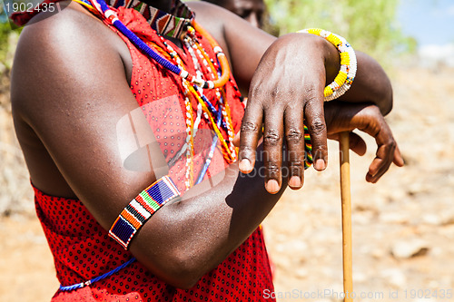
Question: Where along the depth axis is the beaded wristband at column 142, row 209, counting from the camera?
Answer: About 75.4 centimetres from the camera.

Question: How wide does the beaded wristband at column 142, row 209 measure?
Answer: Around 2.7 centimetres across.

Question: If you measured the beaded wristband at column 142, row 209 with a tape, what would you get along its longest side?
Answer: My estimate is 9.5 centimetres.

